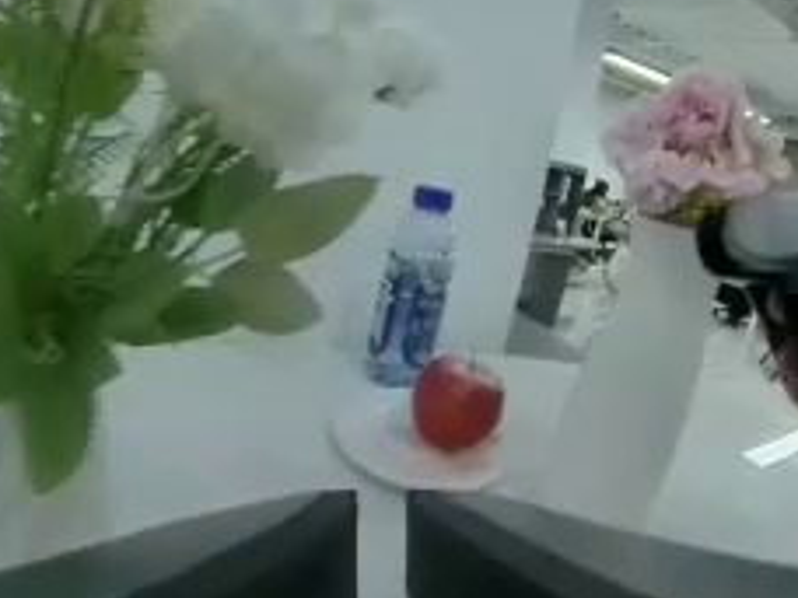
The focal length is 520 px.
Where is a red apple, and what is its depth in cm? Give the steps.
Pixel: (456, 393)
Opposite edges: (458, 358), (458, 452)
Span in the image = 452 - 358 = 94 px
Real span: about 8.0 cm
Depth = focal length * real span / span in the image = 520 * 8.0 / 94 = 44.3 cm
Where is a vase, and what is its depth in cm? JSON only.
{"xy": [628, 407], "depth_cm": 33.3}
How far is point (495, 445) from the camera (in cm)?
45.0
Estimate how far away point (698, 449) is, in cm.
50.1
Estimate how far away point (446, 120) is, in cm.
61.6
